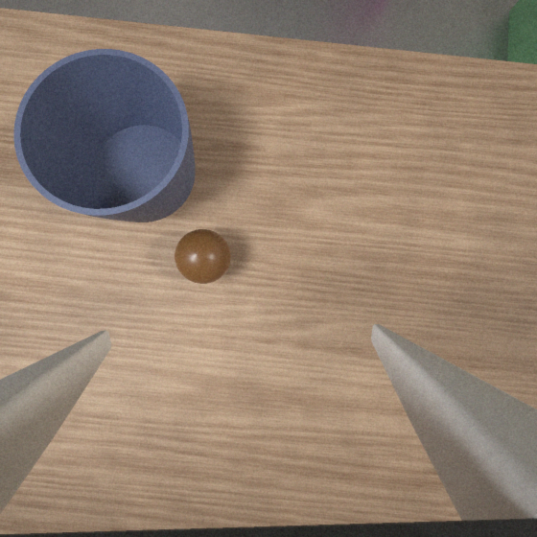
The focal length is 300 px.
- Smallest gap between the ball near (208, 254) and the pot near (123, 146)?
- About 2.4 cm.
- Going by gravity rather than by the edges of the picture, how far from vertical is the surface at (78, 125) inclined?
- About 10 deg.
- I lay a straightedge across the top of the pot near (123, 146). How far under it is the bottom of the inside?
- About 6.5 cm.
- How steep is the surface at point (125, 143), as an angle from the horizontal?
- About 0 deg.
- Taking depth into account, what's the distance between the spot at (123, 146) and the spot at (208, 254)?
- About 13.4 cm.
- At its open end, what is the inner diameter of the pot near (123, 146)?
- About 10.3 cm.
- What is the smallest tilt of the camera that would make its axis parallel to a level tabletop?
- About 86 deg.
